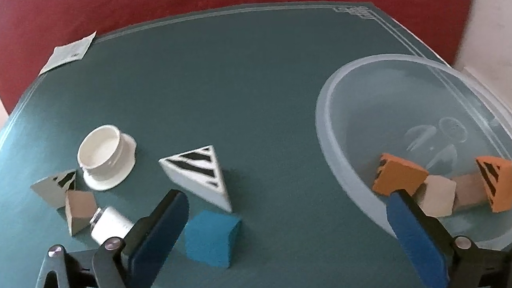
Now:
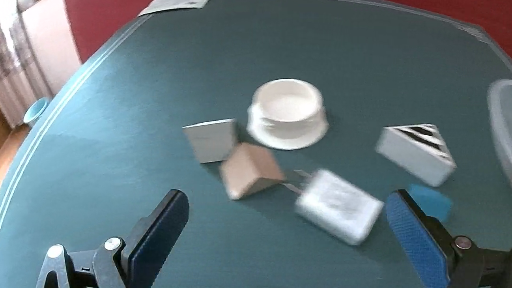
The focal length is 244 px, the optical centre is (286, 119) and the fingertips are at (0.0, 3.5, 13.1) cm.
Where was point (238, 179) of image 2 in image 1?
[69, 220]
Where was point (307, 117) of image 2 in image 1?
[108, 160]
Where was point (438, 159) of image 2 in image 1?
[206, 186]
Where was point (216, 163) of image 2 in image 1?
[63, 208]
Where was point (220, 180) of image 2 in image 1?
[66, 222]
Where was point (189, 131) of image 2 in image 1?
[34, 187]
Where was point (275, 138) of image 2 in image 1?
[95, 181]
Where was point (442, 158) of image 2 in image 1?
[211, 184]
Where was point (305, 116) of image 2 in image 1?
[107, 159]
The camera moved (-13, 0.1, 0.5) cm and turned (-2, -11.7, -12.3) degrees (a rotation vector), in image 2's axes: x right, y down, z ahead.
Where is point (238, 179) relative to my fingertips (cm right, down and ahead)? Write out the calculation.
Match in image 1: (69, 220)
Lens distortion: too large to triangulate
Depth ≈ 15.5 cm
Right of the camera ≈ -3.1 cm
Down from the camera ≈ 4.0 cm
Offset = (right, down, depth) − fingertips = (-3.1, 4.0, 15.5) − (0.0, 3.5, 13.1) = (-3.1, 0.5, 2.4) cm
Between the fingers? no
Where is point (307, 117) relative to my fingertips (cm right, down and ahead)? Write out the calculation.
Match in image 1: (108, 160)
Lens distortion: too large to triangulate
Depth ≈ 17.6 cm
Right of the camera = (x − centre x) × depth ÷ focal length = (307 − 286) × 17.6 ÷ 244 = 1.5 cm
Down from the camera = (y − centre y) × depth ÷ focal length = (117 − 119) × 17.6 ÷ 244 = -0.1 cm
Offset = (right, down, depth) − fingertips = (1.5, -0.1, 17.6) − (0.0, 3.5, 13.1) = (1.5, -3.6, 4.5) cm
Between the fingers? no
